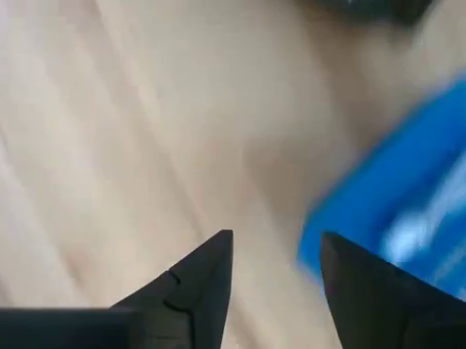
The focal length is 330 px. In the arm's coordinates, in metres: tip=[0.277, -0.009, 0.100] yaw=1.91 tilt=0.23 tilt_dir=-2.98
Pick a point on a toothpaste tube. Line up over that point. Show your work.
Toothpaste tube: at (439, 209)
Spot straight below the gripper: (260, 192)
Gap right in the image ≈ 0.112 m
Gap up in the image ≈ -0.009 m
Image right, in the arm's axes = (cos(yaw), sin(yaw)) = (cos(1.91), sin(1.91)) = (-0.333, 0.943)
Image up, in the arm's axes = (-sin(yaw), cos(yaw)) = (-0.943, -0.333)
Move = gap right * image right + gap up * image up = 0.112 * (-0.333, 0.943) + (-0.009) * (-0.943, -0.333) = (-0.029, 0.109) m
New position = tip + move = (0.277, -0.009) + (-0.029, 0.109) = (0.248, 0.100) m
Length of the move = sqrt((-0.029)^2 + 0.109^2) = 0.113 m
Lined up already (within 0.02 m)? 0.113 >= 0.02, so no
